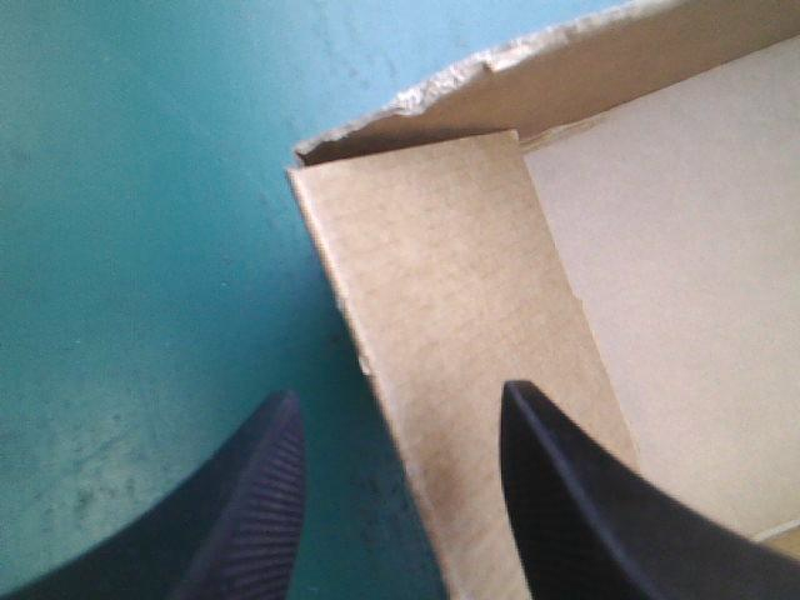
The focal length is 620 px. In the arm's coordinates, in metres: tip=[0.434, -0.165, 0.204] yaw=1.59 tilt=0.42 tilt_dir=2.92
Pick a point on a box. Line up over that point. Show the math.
Box: at (565, 215)
Going straight down, the gripper lands at: (366, 363)
Offset right in the picture ≈ 0.082 m
Offset up in the picture ≈ 0.057 m
Picture right, in the arm's axes = (cos(yaw), sin(yaw)) = (cos(1.59), sin(1.59)) = (-0.019, 1.000)
Picture up, in the arm's axes = (-sin(yaw), cos(yaw)) = (-1.000, -0.019)
Move = offset right × picture right + offset up × picture up = 0.082 × (-0.019, 1.000) + 0.057 × (-1.000, -0.019) = (-0.059, 0.081) m
New position = tip + move = (0.434, -0.165) + (-0.059, 0.081) = (0.375, -0.084) m
Distance to move = √((-0.059)² + 0.081²) = 0.100 m
Lined up before moving (within 0.02 m)? 0.100 ≥ 0.02, so no
